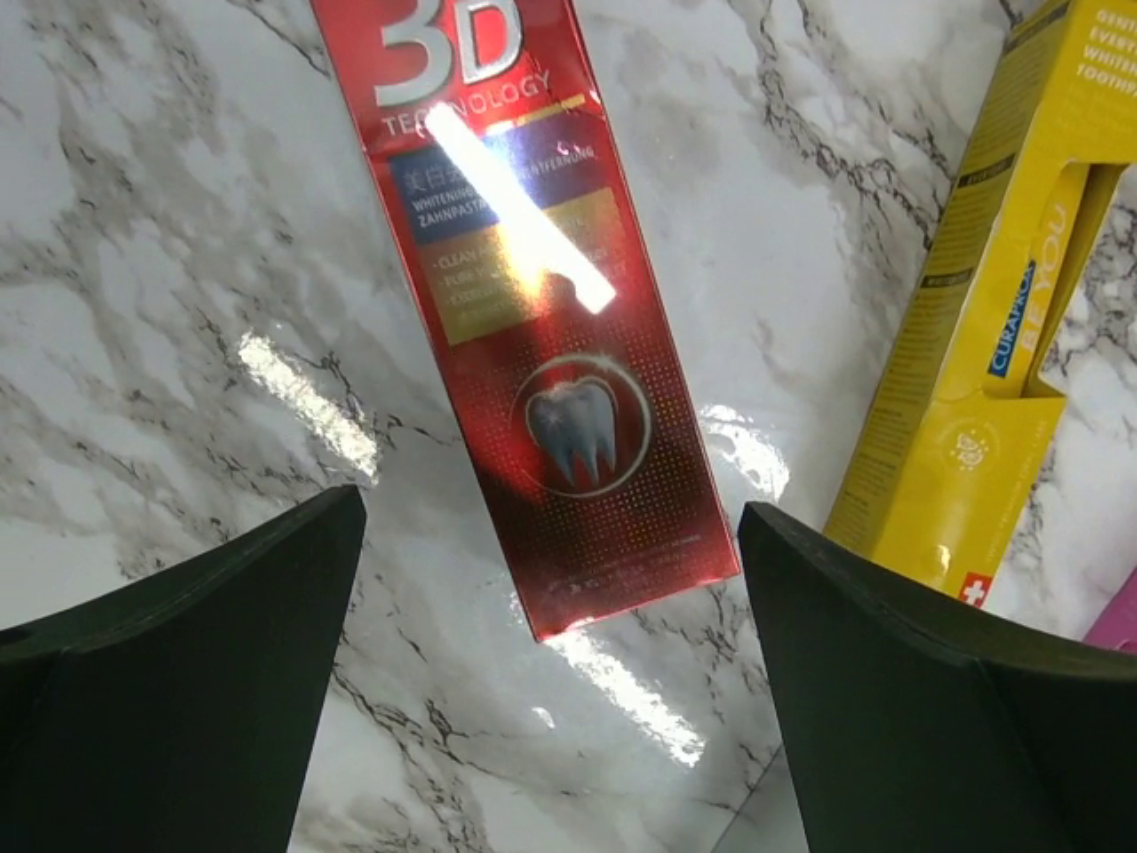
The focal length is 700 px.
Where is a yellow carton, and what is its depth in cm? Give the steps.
Location: (965, 416)
Endpoints: (928, 256), (1065, 307)
Span in the image = √((1065 - 928)² + (307 - 256)²) = 146 px
Actual span ≈ 4.0 cm
Distance from the camera = focal length · actual span / span in the image = 700 · 4.0 / 146 = 19.2 cm
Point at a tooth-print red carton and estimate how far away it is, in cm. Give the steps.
Location: (475, 107)
Endpoints: (424, 322), (644, 246)
Span in the image = √((644 - 424)² + (322 - 246)²) = 233 px
Actual span ≈ 5.3 cm
Distance from the camera = focal length · actual span / span in the image = 700 · 5.3 / 233 = 15.9 cm
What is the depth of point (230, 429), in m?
0.198
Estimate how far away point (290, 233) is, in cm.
19.1
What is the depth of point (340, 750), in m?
0.217
